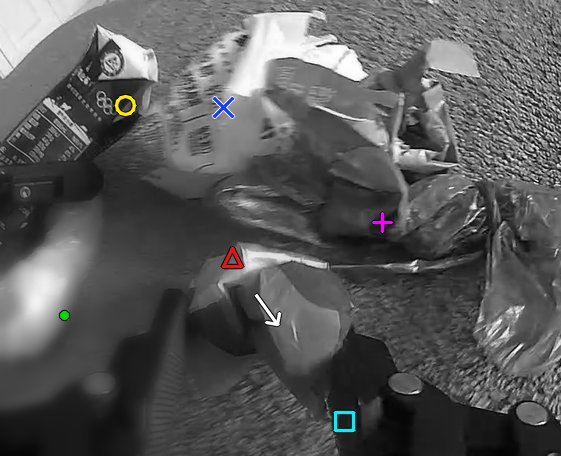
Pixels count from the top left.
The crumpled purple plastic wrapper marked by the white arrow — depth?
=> 98 millimetres.
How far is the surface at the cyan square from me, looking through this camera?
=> 81 millimetres.
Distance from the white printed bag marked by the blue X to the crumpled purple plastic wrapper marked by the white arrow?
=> 78 millimetres.
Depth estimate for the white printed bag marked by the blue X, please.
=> 140 millimetres.
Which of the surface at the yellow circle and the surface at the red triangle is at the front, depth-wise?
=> The surface at the red triangle.
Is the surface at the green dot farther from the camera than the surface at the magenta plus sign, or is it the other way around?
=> The surface at the green dot.
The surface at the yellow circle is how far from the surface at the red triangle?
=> 99 millimetres.
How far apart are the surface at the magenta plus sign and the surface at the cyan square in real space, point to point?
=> 72 millimetres.
